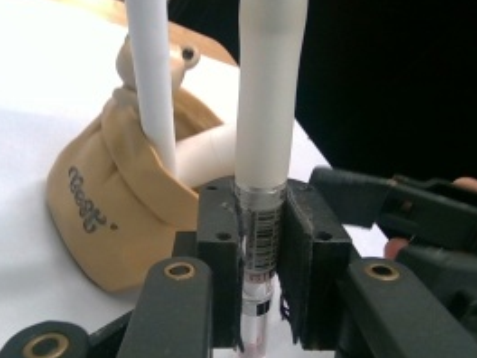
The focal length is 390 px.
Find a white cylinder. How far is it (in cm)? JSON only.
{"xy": [271, 8], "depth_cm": 7.7}
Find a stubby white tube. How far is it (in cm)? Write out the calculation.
Location: (154, 113)
Endpoints: (135, 83), (170, 80)
Size in pixels = √((170 - 135)² + (83 - 80)²) = 35 px
Physical size ≈ 1.2 cm
Depth = focal length · physical size / size in pixels = 390 · 1.2 / 35 = 13.4 cm
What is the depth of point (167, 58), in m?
0.133
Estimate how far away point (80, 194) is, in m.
0.172
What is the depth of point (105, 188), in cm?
16.3
